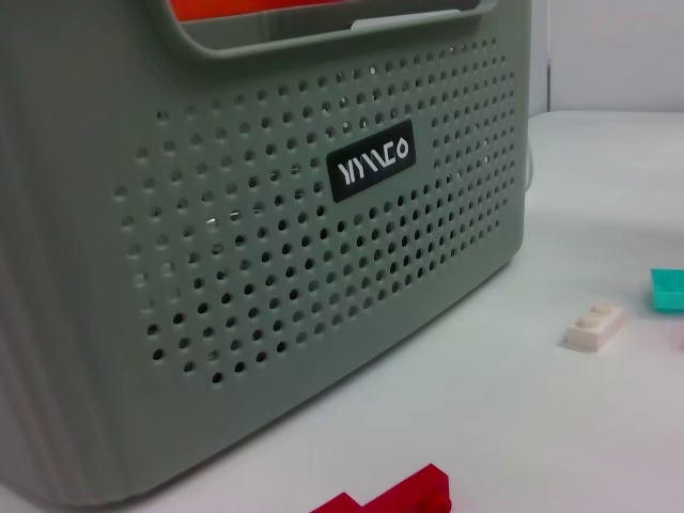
Tell me the distance from the viewpoint to the spot at pixel (x=448, y=208). Tell me briefly.

Somewhere near 338 millimetres.

How far is the spot at pixel (x=679, y=168) away from the spot at pixel (x=80, y=143)? Tell me briefly.

About 538 millimetres.

What is the true 3D distance from the spot at pixel (x=37, y=42) to the spot at pixel (x=448, y=208)? Tell me briefly.

It's about 212 millimetres.

Give me the depth of the spot at pixel (x=222, y=117). Tell me briefly.

The camera is 231 millimetres from the spot at pixel (x=222, y=117).

Tell me the distance from the viewpoint to the spot at pixel (x=679, y=168). Tell me briefly.

Somewhere near 578 millimetres.

How far is the spot at pixel (x=40, y=95) away from the spot at pixel (x=222, y=117)? Tell me briefly.

Looks like 62 millimetres.

what depth is the spot at pixel (x=80, y=143) at
Tell me briefly.

About 200 millimetres from the camera.

what depth is the spot at pixel (x=37, y=42) at
Tell me briefly.

Roughly 185 millimetres from the viewpoint.

